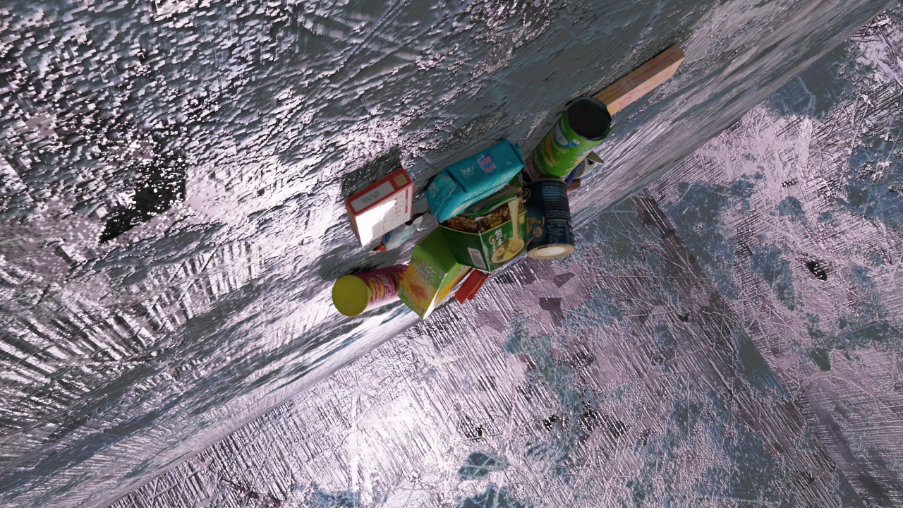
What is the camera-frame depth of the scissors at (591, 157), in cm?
103.9
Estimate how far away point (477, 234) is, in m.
0.921
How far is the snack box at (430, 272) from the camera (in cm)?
112.3
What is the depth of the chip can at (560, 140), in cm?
100.3
